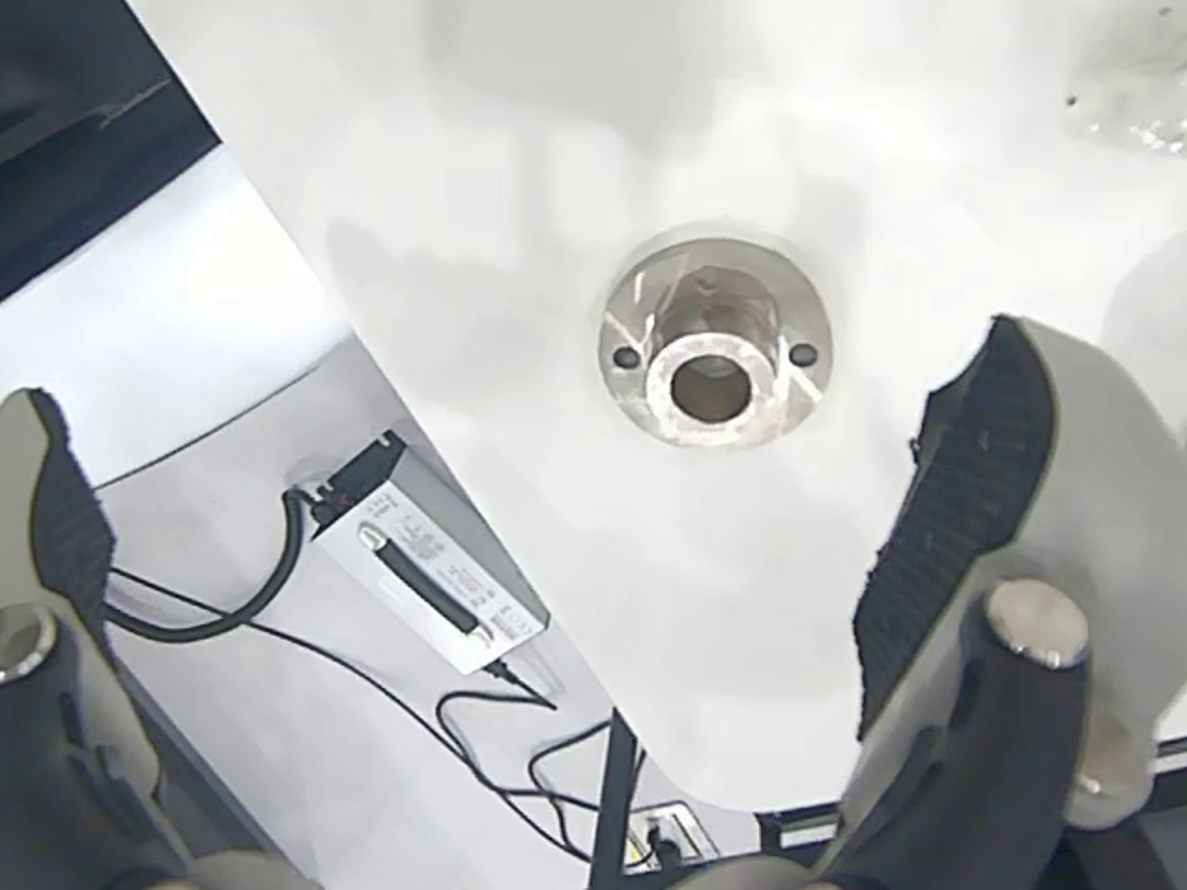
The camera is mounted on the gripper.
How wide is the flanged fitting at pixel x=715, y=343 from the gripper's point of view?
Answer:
approximately 5.7 centimetres
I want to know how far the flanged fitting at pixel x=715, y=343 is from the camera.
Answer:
approximately 20.2 centimetres
